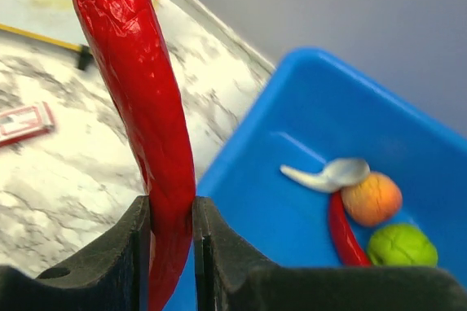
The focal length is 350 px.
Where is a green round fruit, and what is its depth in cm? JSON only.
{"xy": [400, 247], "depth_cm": 38.4}
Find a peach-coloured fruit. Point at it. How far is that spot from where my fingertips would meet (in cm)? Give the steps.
Where the fingertips would meet: at (174, 203), depth ~ 14.9 cm
Peach-coloured fruit: at (372, 199), depth ~ 41.0 cm
Ahead = object depth - fingertip depth = 41.0 - 14.9 = 26.1 cm
Right of the fingertips ~ 21.8 cm
Down from the fingertips ~ 2.9 cm
Distance = sqrt(ahead**2 + right**2 + down**2) = sqrt(26.1**2 + 21.8**2 + 2.9**2) = 34.1 cm
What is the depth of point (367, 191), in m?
0.416
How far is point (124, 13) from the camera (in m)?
0.112
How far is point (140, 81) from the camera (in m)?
0.118
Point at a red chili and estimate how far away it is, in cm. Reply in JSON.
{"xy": [112, 2], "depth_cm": 11.2}
